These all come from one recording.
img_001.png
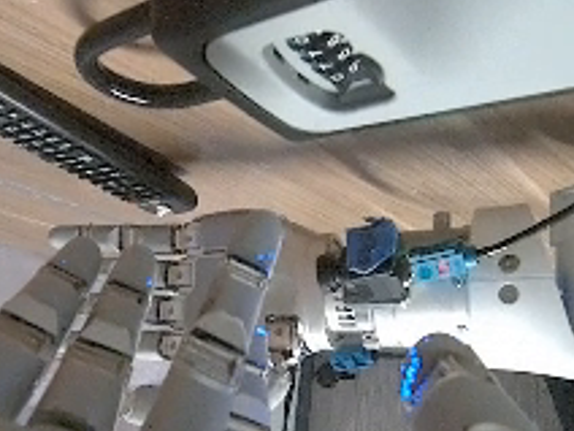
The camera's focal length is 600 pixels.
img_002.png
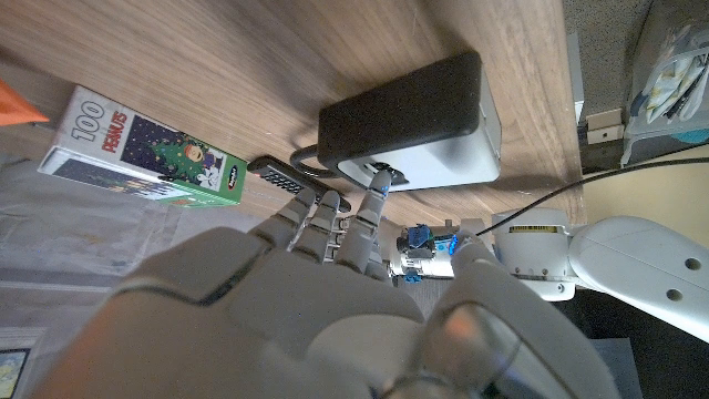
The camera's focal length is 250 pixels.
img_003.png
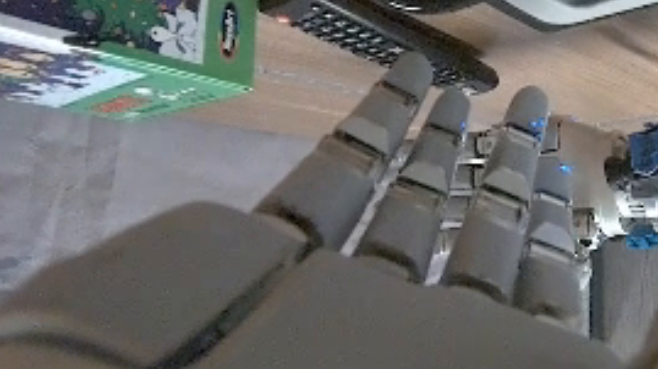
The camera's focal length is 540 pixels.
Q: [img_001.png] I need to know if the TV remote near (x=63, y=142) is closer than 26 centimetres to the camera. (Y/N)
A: N
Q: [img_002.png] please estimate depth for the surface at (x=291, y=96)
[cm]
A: 18.8
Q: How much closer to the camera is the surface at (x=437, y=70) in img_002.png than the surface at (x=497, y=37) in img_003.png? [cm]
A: 22.0
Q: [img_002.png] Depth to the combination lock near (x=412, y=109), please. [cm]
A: 14.9
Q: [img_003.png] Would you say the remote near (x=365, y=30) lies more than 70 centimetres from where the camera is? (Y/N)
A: N
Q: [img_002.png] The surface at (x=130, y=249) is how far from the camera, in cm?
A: 53.4
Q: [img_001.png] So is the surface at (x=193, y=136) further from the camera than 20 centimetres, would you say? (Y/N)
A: Y
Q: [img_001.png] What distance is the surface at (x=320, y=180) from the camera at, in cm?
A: 43.0
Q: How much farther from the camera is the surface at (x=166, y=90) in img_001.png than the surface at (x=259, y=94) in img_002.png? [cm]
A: 7.5
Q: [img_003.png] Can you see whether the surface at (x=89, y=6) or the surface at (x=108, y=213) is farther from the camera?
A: surface at (x=108, y=213)
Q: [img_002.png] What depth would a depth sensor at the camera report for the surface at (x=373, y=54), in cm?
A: 14.4
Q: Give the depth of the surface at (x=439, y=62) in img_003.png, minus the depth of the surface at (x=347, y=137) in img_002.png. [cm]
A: 18.4
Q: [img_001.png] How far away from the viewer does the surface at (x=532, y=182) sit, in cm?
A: 41.3
